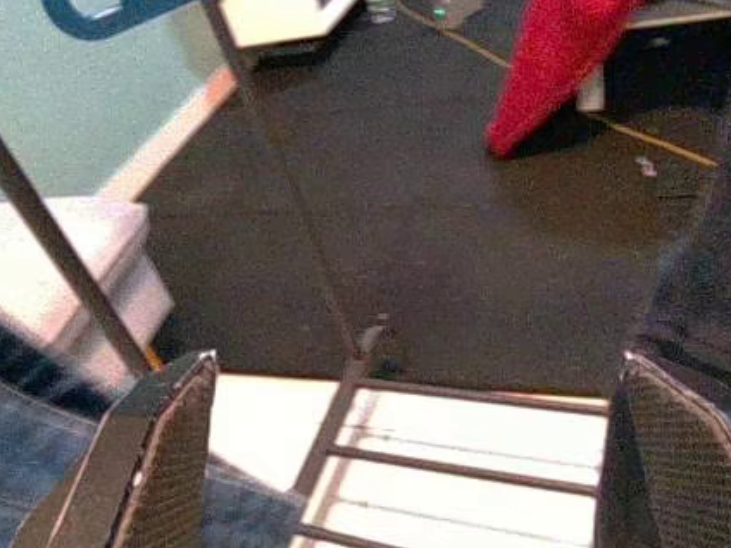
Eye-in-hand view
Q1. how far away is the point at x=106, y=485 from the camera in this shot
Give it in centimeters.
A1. 7.8 centimeters

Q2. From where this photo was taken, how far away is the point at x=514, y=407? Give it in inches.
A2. 37.7 inches

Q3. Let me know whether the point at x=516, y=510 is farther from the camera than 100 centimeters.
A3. no

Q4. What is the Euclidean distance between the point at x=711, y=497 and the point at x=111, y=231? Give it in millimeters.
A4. 991 millimeters

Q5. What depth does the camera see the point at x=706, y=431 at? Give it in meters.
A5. 0.088 meters

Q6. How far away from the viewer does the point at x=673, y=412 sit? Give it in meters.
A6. 0.096 meters

